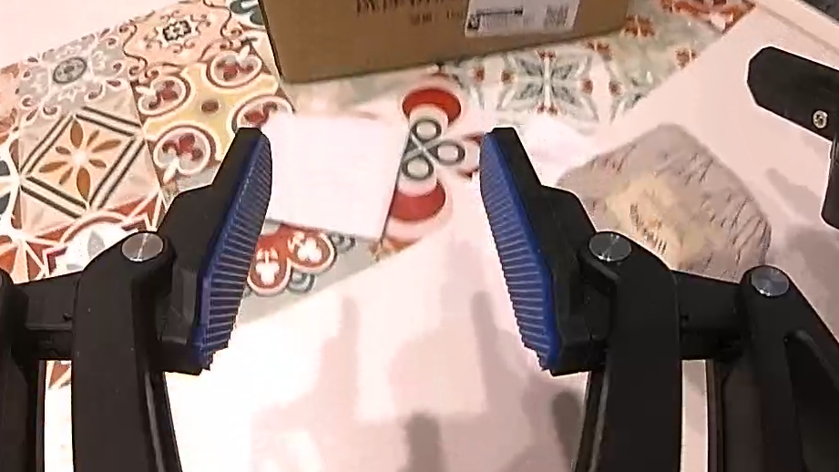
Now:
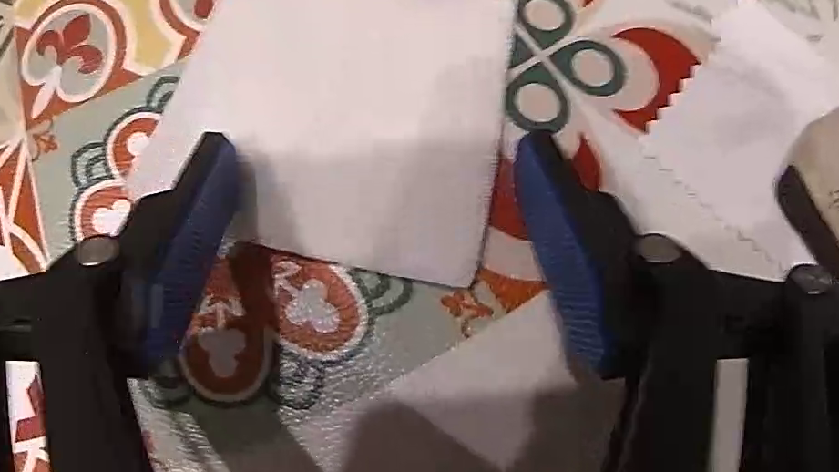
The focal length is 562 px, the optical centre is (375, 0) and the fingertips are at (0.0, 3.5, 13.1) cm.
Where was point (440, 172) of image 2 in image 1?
[367, 196]
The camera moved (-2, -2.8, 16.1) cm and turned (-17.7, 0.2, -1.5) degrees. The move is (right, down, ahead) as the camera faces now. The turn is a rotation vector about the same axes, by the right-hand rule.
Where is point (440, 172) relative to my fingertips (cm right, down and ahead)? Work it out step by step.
In image 1: (367, 196)
Lens distortion: small
Corrected for the turn = (367, 196) rotated by (17.7, -0.2, 1.5) degrees = (363, 15)
Parallax in y = 15 − 172 = -157 px
Pixels from centre = 15 − 0 = 15 px
Depth = (focal length × move down − pixels from centre × move ahead) / parallax = (562 × (-2.8) − 15 × 16.1) / (-157) = (-1573.6 − 241.5) / (-157) = -1815.1 / (-157) = 11.6 cm
Right of the camera = (x − centre x) × depth / focal length = (440 − 375) × 11.6 / 562 = 1.3 cm
Down from the camera = (y − centre y) × depth / focal length = (172 − 0) × 11.6 / 562 = 3.6 cm
From the fingertips = (right, down, depth) − fingertips = (1.3, 3.6, 11.6) − (0.0, 3.5, 13.1) = (1.3, 0.1, -1.5) cm
Between the fingers? yes
